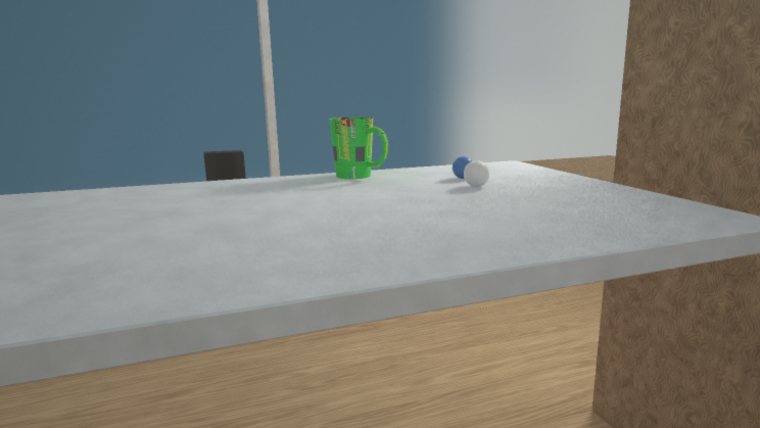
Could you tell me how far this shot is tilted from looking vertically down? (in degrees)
76°
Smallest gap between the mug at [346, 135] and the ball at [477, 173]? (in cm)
14.7 centimeters
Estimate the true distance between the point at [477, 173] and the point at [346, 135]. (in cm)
24.5 centimeters
